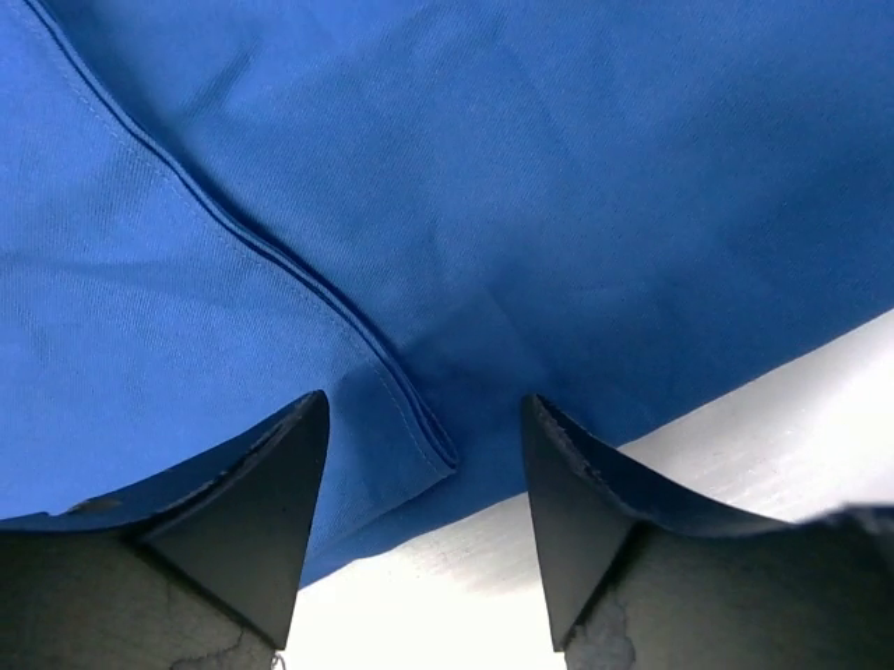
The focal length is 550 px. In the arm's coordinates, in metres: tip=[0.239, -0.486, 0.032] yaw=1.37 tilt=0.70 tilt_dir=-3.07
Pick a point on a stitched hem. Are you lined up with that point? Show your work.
Stitched hem: at (266, 251)
Where the gripper would land, going straight down: (432, 397)
Gap right in the picture ~ -0.042 m
Gap up in the picture ~ 0.041 m
Picture right, in the arm's axes = (cos(yaw), sin(yaw)) = (cos(1.37), sin(1.37)) = (0.199, 0.980)
Picture up, in the arm's axes = (-sin(yaw), cos(yaw)) = (-0.980, 0.199)
Move = gap right * picture right + gap up * picture up = -0.042 * (0.199, 0.980) + 0.041 * (-0.980, 0.199) = (-0.049, -0.033) m
New position = tip + move = (0.239, -0.486) + (-0.049, -0.033) = (0.190, -0.519) m
Length of the move = sqrt((-0.049)**2 + (-0.033)**2) = 0.059 m
Lined up (within 0.02 m)? 0.059 >= 0.02, so no
